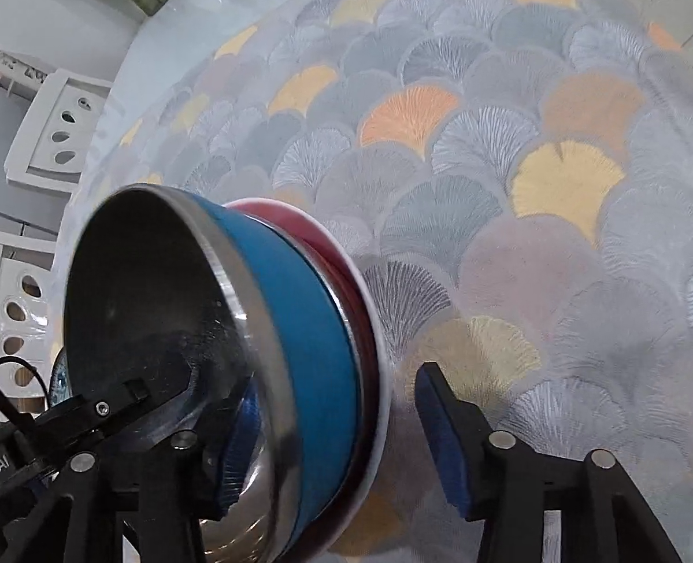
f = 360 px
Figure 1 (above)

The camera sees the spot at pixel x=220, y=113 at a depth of 27 centimetres.
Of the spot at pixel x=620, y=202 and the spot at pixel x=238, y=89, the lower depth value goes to the spot at pixel x=620, y=202.
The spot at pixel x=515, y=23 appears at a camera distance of 15 centimetres.
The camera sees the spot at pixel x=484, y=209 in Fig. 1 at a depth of 15 centimetres.
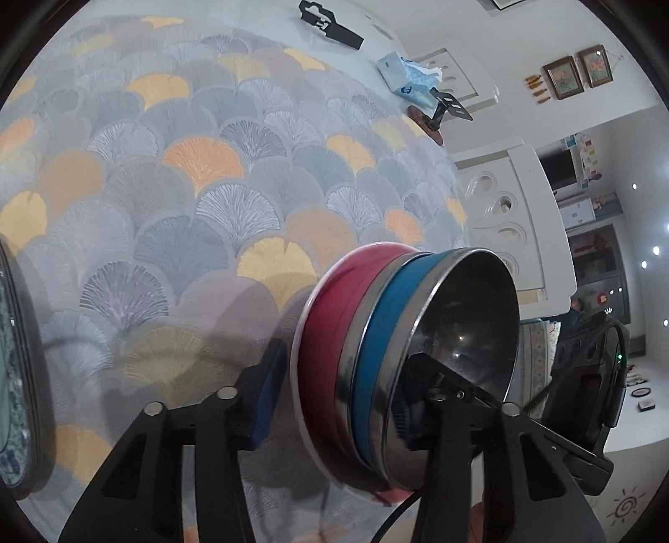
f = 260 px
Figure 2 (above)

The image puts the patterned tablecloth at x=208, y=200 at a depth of 14 centimetres.
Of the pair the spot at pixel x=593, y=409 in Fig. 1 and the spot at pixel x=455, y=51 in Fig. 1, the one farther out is the spot at pixel x=455, y=51 in Fig. 1.
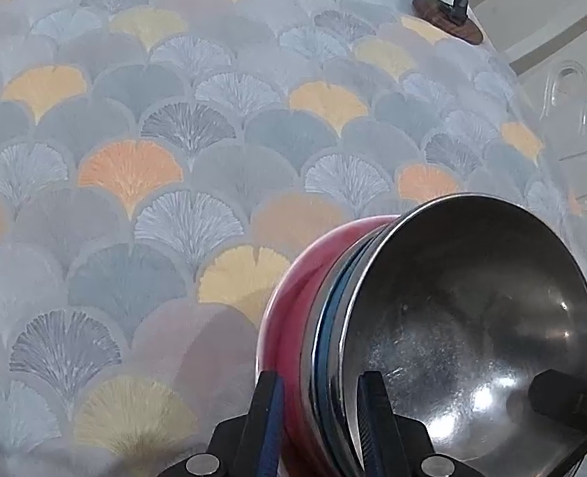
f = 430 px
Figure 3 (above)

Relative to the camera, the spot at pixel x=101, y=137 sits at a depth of 23 centimetres.
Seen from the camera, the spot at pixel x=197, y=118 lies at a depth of 25 centimetres.
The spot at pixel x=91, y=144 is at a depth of 22 centimetres.
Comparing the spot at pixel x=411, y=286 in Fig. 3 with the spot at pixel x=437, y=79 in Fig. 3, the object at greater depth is the spot at pixel x=437, y=79 in Fig. 3.
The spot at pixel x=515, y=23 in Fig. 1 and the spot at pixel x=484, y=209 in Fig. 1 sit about 13 centimetres from each other.
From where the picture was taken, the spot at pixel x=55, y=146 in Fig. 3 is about 21 centimetres away.
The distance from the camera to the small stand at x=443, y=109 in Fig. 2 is 36 centimetres.
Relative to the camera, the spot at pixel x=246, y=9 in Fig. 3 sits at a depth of 31 centimetres.
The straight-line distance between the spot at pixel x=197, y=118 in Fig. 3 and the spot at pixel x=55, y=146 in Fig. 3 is 9 centimetres.
